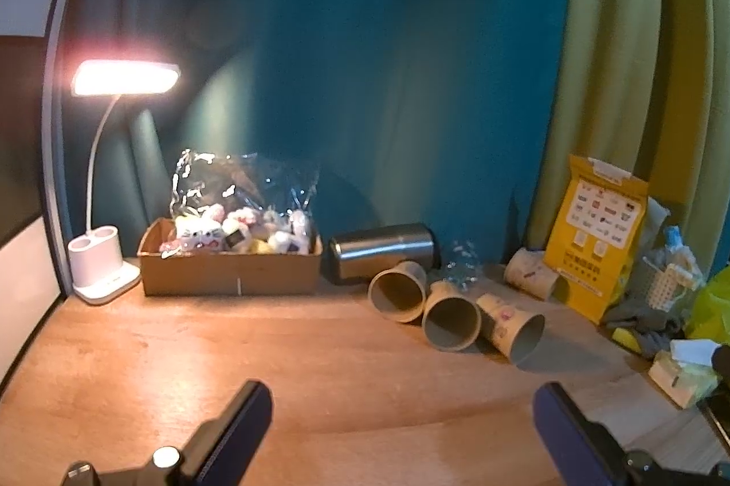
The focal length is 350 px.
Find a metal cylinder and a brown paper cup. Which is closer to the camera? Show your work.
Metal cylinder: pixel (358, 256), depth: about 49.9 cm
Brown paper cup: pixel (514, 331), depth: about 39.7 cm
Depths: 39.7 < 49.9
Answer: brown paper cup
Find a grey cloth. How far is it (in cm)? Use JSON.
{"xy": [651, 326], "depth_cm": 44.5}
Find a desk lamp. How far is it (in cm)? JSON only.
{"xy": [101, 274], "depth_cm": 36.8}
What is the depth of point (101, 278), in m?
0.369
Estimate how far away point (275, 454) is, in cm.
25.7
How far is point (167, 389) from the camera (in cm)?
28.1
